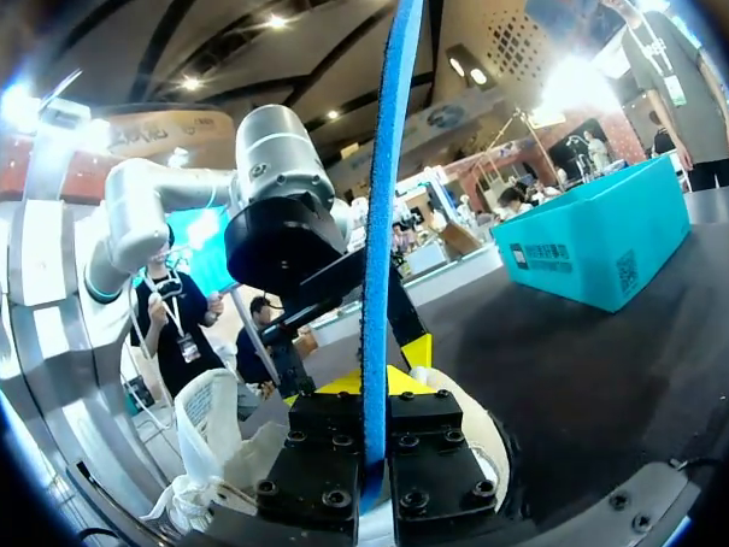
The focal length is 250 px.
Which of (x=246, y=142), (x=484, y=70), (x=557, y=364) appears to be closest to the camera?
(x=557, y=364)

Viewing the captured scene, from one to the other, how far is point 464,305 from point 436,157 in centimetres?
662.8

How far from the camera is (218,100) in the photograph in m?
3.913

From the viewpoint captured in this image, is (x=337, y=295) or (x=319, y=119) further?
(x=319, y=119)

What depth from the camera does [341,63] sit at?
13.470 feet

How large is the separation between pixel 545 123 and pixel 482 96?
1722 millimetres

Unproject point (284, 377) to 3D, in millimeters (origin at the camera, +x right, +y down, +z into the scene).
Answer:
(-66, 85, 189)

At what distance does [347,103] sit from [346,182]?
7.349ft

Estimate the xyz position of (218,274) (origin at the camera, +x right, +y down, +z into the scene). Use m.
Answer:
(-0.890, 0.003, 1.367)

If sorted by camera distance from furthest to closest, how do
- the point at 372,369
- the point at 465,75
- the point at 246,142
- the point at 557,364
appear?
the point at 465,75 > the point at 246,142 > the point at 557,364 > the point at 372,369

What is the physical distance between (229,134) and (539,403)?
18.929 ft

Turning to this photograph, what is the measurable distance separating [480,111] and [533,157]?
1766 millimetres

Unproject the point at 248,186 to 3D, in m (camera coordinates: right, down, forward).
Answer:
(-0.114, -0.085, 0.220)

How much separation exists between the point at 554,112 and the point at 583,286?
6543 millimetres

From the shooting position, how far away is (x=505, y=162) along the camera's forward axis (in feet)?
17.378

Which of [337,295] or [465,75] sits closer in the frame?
[337,295]

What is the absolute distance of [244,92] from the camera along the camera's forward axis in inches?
160.37

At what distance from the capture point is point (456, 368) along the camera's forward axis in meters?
0.315

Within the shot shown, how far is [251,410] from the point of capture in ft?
3.701

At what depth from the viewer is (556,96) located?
11.169 ft

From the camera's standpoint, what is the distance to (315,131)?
5910mm

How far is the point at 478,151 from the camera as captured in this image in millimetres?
5642

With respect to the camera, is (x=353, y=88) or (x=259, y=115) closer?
(x=259, y=115)
